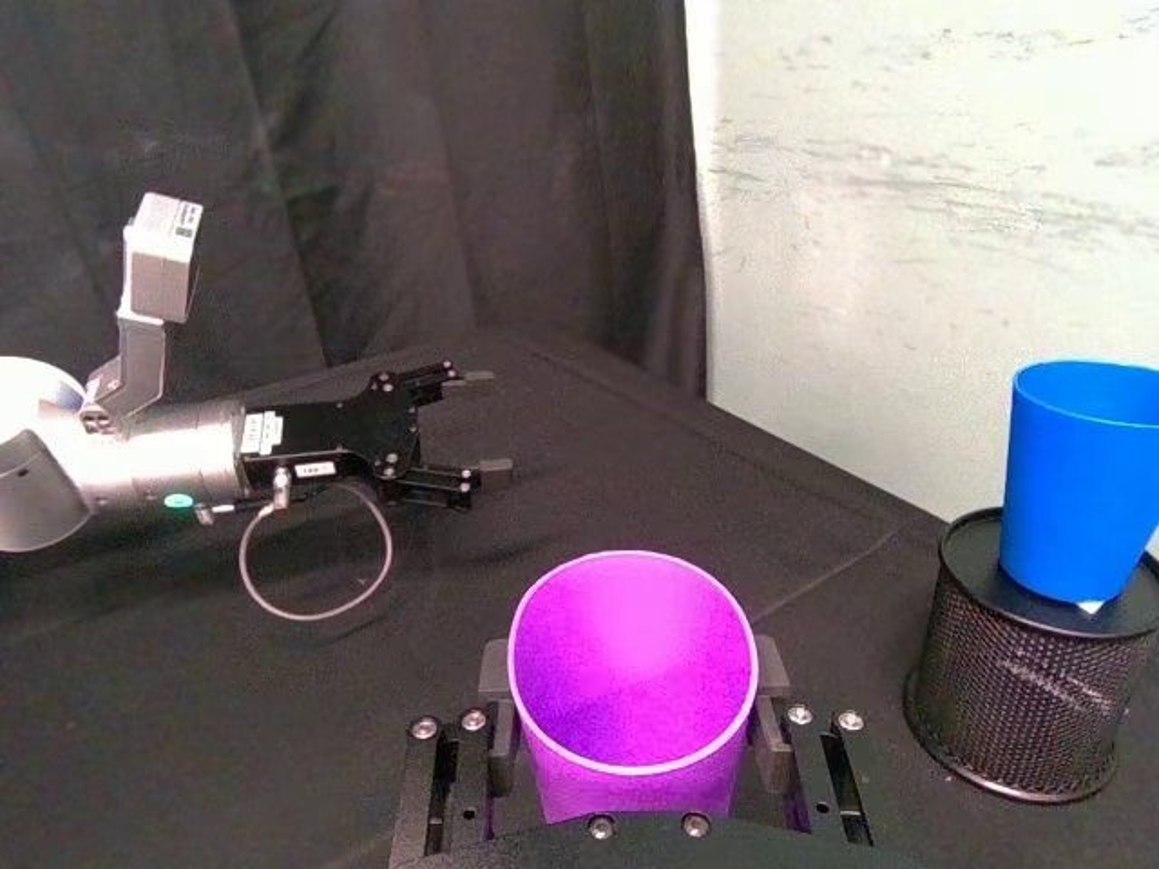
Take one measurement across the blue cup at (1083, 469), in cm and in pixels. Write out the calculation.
Physical size: about 9.7 cm
Endpoints: (1073, 602), (1092, 362)
Apparent size = sqrt((1092 - 1073)^2 + (602 - 362)^2) = 241 px
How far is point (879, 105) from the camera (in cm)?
73.0
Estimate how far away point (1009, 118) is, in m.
0.622
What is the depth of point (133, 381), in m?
0.341
